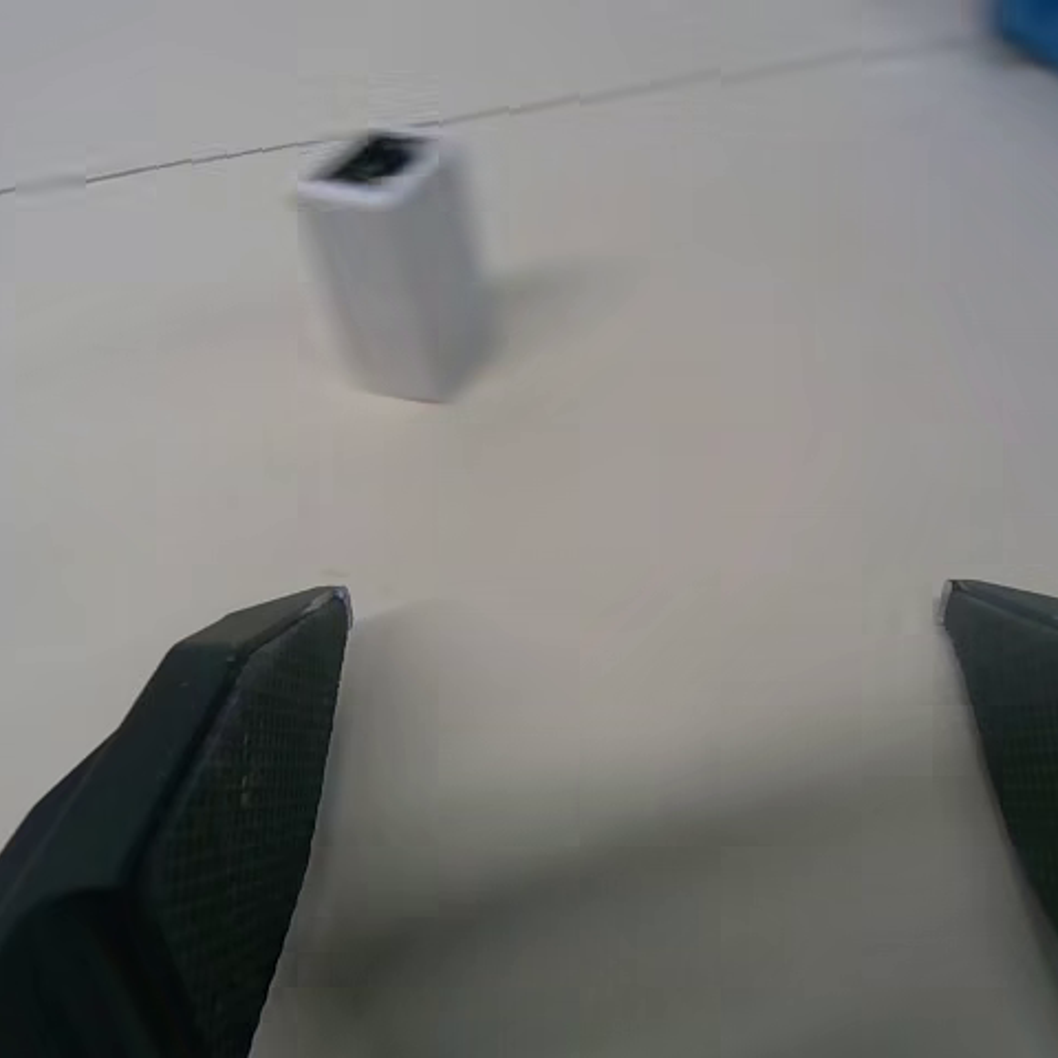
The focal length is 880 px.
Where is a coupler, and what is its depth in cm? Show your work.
Pixel: (391, 258)
Edge pixels: (369, 133), (420, 399)
Size in pixels = √((420 - 369)² + (399 - 133)²) = 271 px
Real size ≈ 3.8 cm
Distance from the camera = focal length · real size / size in pixels = 880 · 3.8 / 271 = 12.3 cm
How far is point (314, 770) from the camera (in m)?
0.083
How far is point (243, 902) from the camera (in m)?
0.069
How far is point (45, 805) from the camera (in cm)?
6.1
